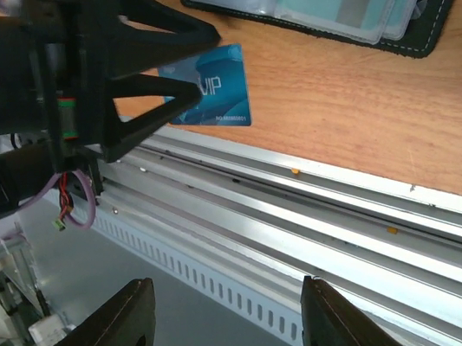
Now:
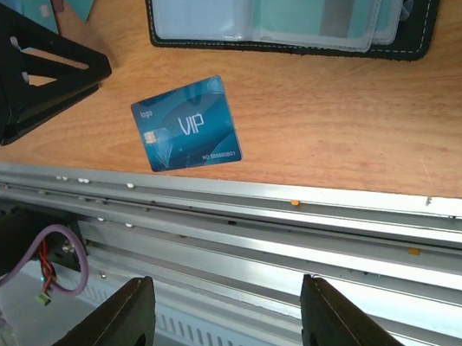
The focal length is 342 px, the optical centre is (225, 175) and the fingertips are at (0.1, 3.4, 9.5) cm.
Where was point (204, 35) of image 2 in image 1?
[230, 4]
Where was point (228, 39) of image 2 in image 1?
[252, 11]
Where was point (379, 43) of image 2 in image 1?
[388, 38]
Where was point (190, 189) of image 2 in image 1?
[202, 145]
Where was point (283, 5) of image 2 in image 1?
out of view
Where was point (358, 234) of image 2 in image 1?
[346, 208]
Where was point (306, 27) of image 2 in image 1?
[324, 12]
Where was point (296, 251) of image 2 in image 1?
[289, 215]
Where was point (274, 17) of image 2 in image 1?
out of view
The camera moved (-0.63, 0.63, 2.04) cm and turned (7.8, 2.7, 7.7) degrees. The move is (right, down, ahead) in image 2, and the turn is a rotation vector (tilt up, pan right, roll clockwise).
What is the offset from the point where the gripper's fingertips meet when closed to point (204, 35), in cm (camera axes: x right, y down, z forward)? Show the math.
Match in image 1: (230, 4)
Lens distortion: small
Corrected for the turn = (230, 4) rotated by (-7.8, -2.7, -7.7) degrees = (195, 60)
Shift in y = 60 - 35 = 25 px
Pixels from centre = 60 - 175 = -115 px
Depth = (focal length * move down - pixels from centre * move ahead) / shift = (342 * 0.63 - (-115) * 2.04) / 25 = (215.46 - (-234.6)) / 25 = 450.06 / 25 = 18.0 cm
Right of the camera = (x - centre x) * depth / focal length = (204 - 225) * 18.0 / 342 = -1.1 cm
Down from the camera = (y - centre y) * depth / focal length = (35 - 175) * 18.0 / 342 = -7.4 cm
From the fingertips = (right, down, depth) - fingertips = (-1.1, -7.4, 18.0) - (0.1, 3.4, 9.5) = (-1.2, -10.8, 8.5) cm
Would the fingertips close on that exact spot? no
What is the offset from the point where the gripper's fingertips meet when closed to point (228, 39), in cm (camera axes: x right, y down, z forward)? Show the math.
Match in image 1: (252, 11)
Lens distortion: small
Corrected for the turn = (252, 11) rotated by (-7.8, -2.7, -7.7) degrees = (217, 64)
Shift in y = 64 - 39 = 25 px
Pixels from centre = 64 - 175 = -111 px
Depth = (focal length * move down - pixels from centre * move ahead) / shift = (342 * 0.63 - (-111) * 2.04) / 25 = (215.46 - (-226.44)) / 25 = 441.9 / 25 = 17.7 cm
Right of the camera = (x - centre x) * depth / focal length = (228 - 225) * 17.7 / 342 = 0.2 cm
Down from the camera = (y - centre y) * depth / focal length = (39 - 175) * 17.7 / 342 = -7.0 cm
From the fingertips = (right, down, depth) - fingertips = (0.2, -7.0, 17.7) - (0.1, 3.4, 9.5) = (0.1, -10.4, 8.2) cm
Would the fingertips close on that exact spot? no
